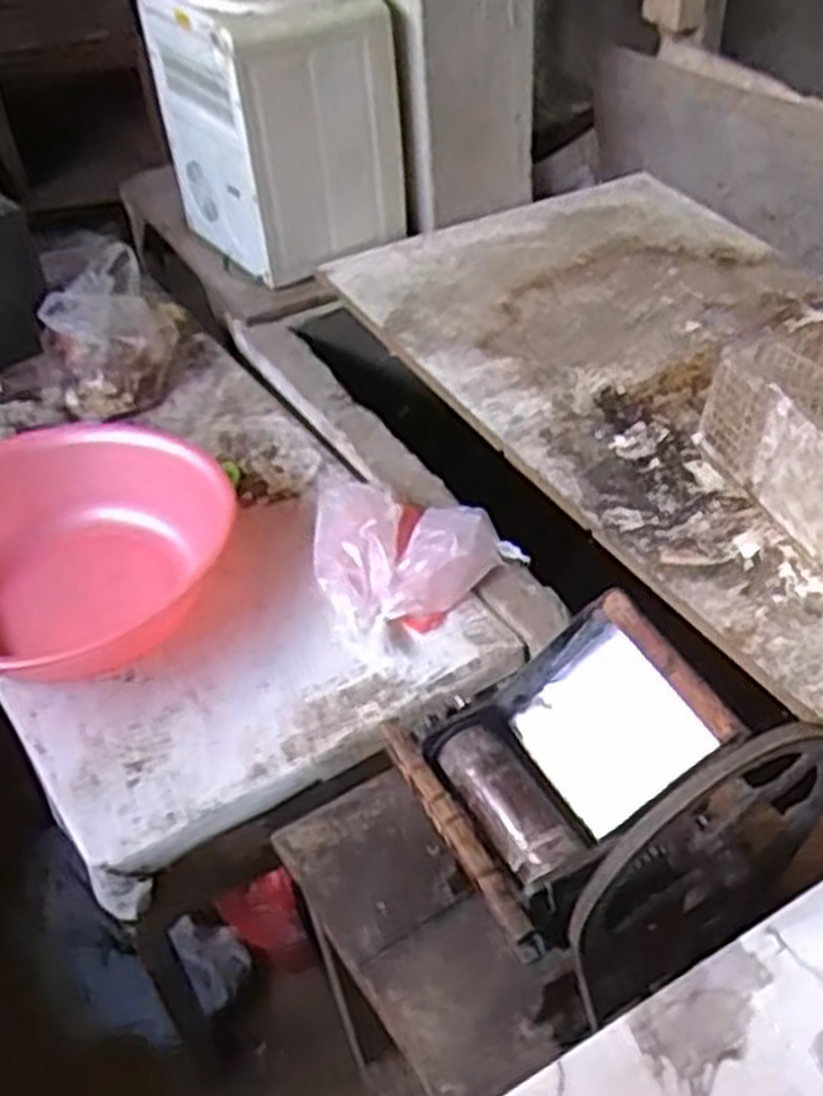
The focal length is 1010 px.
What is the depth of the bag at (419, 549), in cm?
132.1
